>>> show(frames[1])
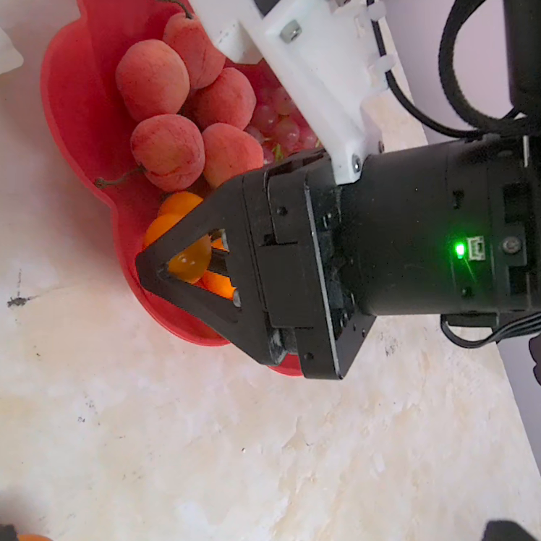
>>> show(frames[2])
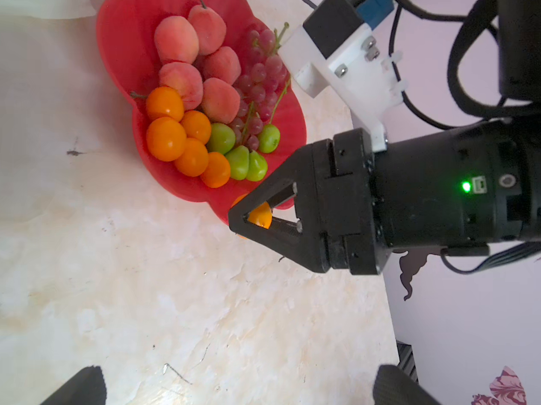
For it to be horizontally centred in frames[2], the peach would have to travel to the right.
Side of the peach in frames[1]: left.
